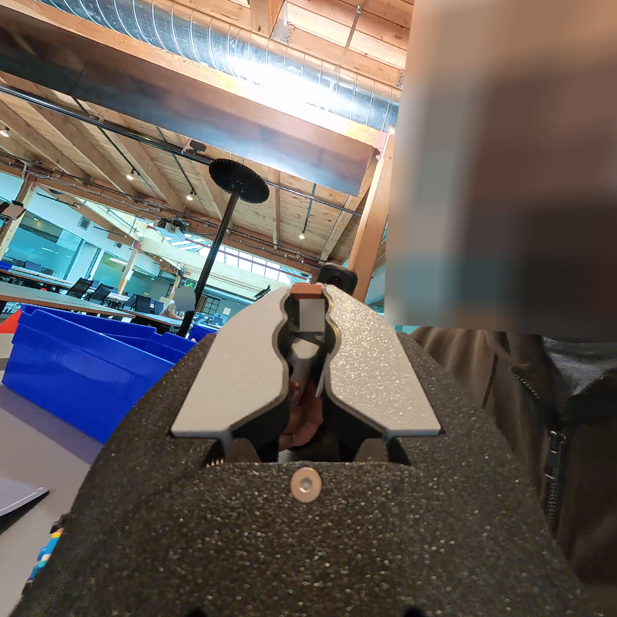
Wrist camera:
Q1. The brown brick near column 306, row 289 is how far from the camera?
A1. 12.6 centimeters

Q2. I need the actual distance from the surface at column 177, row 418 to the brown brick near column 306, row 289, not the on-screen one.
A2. 7.8 centimeters

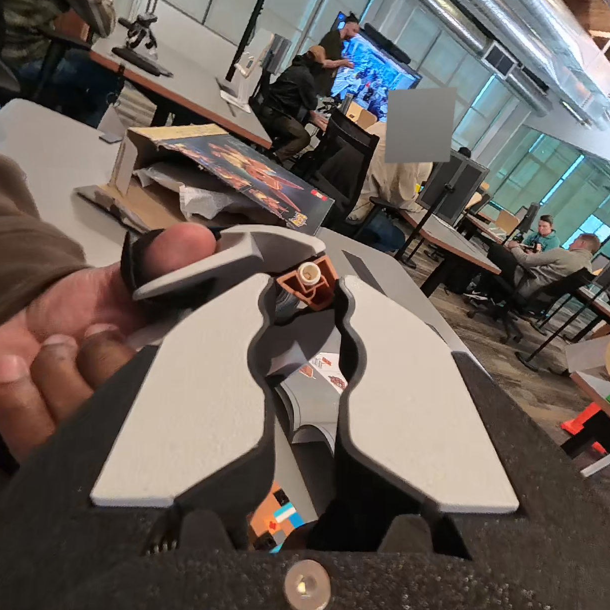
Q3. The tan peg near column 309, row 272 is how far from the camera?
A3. 13.9 centimeters

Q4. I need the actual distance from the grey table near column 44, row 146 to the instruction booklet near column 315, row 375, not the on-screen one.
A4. 44.7 centimeters

